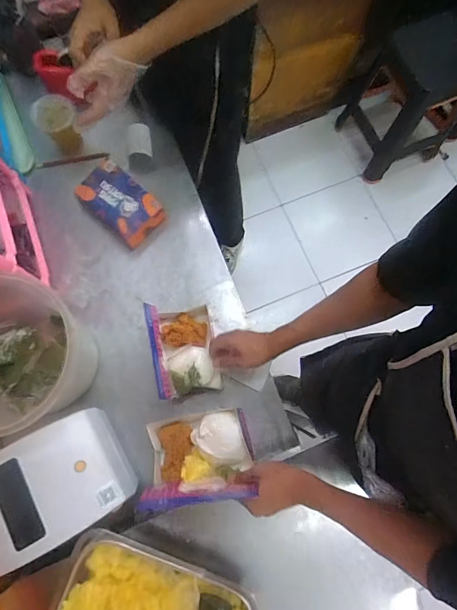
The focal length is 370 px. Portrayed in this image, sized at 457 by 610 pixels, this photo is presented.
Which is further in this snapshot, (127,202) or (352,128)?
(352,128)

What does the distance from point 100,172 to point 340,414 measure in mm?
729

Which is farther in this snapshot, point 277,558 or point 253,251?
point 253,251

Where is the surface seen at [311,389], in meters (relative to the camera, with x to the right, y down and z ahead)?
(0.198, 0.201, 0.886)

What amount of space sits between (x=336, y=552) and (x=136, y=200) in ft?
2.741

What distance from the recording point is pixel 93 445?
25.13 inches

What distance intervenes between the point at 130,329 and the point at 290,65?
128.1cm

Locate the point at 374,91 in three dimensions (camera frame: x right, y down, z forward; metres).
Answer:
(0.684, -1.002, 1.736)

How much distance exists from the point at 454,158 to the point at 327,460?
6.104 feet

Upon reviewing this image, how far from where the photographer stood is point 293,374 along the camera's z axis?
1.530m

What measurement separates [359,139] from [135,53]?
154.3 centimetres

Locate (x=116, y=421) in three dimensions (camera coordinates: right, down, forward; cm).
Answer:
(-23.8, 24.8, 78.6)

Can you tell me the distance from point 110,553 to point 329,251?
58.08 inches

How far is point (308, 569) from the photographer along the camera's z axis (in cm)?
71.2

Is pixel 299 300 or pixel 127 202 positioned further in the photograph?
pixel 299 300

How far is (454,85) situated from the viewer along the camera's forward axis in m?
1.654

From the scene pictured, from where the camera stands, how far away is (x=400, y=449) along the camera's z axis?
0.549 m

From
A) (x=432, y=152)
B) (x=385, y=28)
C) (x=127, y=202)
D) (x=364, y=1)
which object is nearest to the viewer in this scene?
(x=127, y=202)

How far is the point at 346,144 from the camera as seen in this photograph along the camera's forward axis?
6.118 ft

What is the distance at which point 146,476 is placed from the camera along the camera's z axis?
75.6cm

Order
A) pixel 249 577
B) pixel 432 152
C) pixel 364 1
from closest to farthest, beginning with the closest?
pixel 249 577
pixel 364 1
pixel 432 152

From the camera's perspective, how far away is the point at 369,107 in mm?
1797

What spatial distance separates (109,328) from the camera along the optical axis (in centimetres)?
81.4
